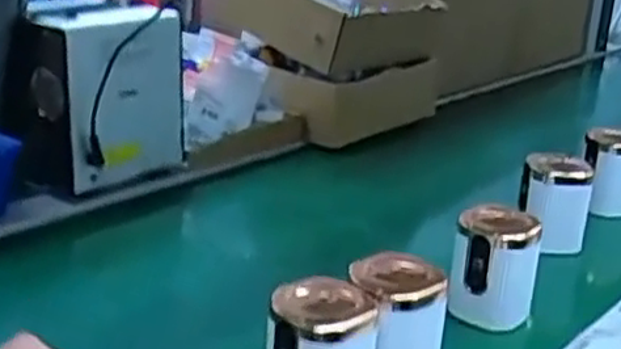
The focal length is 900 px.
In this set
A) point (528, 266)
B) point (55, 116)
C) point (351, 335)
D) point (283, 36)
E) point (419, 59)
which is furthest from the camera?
point (419, 59)

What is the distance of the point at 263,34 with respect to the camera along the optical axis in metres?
0.961

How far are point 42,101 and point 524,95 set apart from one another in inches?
34.24

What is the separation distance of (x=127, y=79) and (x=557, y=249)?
1.285 ft

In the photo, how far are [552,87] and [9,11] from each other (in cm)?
97.8

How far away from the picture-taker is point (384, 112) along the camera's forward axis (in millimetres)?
998

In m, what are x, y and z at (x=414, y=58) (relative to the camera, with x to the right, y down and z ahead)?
(0.122, -0.136, 1.048)

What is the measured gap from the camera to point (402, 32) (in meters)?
0.993

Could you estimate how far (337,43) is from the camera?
0.936 metres

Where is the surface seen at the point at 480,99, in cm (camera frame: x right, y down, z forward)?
(24.0, -10.7, 125.8)

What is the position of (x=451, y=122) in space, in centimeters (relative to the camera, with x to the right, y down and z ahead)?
(18.8, -6.9, 119.0)

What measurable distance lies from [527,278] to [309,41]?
0.417 metres

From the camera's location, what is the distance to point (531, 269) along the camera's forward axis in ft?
1.995

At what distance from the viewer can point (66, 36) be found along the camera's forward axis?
2.349 ft

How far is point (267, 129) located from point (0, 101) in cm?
27.2

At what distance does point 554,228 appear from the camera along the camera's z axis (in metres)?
0.749

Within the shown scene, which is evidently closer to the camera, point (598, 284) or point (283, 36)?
point (598, 284)

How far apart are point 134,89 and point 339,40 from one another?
250 millimetres

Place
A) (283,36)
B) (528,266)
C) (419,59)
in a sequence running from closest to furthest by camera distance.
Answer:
1. (528,266)
2. (283,36)
3. (419,59)

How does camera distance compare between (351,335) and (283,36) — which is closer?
(351,335)

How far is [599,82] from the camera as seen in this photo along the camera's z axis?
63.85 inches

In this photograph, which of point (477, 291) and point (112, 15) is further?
point (112, 15)

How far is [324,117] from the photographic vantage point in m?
0.945
